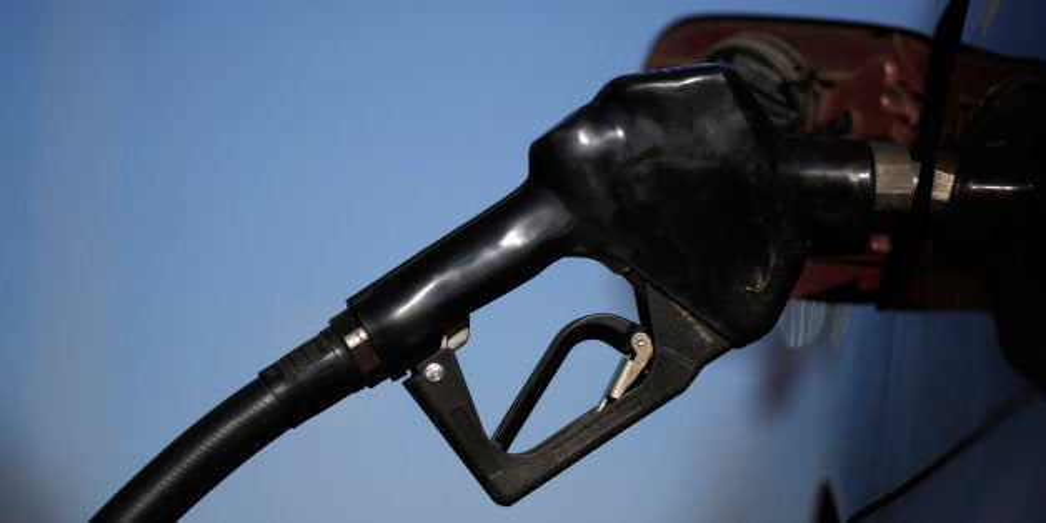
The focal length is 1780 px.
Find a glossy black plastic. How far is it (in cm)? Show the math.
Position in the image: (643, 215)
Edge pixels: (348, 300), (868, 150)
Apparent size = sqrt((868 - 348)^2 + (300 - 150)^2) = 541 px
Physical size ≈ 25.0 cm
Distance = focal length * physical size / apparent size = 1780 * 25.0 / 541 = 82.3 cm
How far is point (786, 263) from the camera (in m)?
0.831
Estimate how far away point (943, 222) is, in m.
0.813
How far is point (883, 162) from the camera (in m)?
0.822
